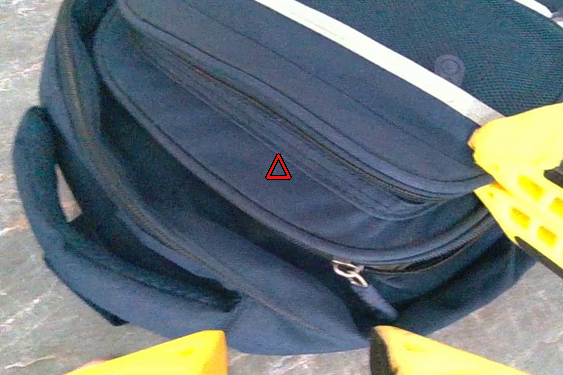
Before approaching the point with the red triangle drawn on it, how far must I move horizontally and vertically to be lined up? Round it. Left by 0.01 metres / up by 0.01 metres.
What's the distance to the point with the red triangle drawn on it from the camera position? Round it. 0.18 metres.
